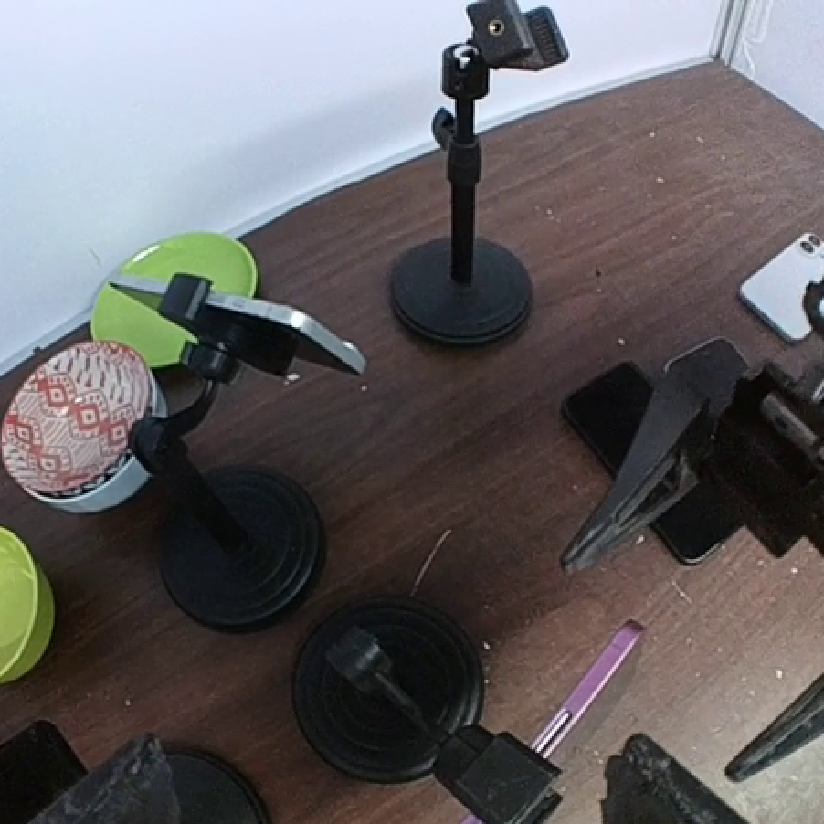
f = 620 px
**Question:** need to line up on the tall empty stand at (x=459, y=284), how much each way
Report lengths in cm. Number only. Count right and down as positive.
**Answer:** +5, -2

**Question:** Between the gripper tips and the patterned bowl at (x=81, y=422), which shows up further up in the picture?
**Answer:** The patterned bowl at (x=81, y=422).

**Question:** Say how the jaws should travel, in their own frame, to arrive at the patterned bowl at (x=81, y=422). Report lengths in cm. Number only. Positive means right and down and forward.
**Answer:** -23, +6, +32

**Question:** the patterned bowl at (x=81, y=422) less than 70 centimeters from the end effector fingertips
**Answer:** Yes.

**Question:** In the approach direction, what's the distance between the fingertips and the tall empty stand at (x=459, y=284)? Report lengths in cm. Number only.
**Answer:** 41

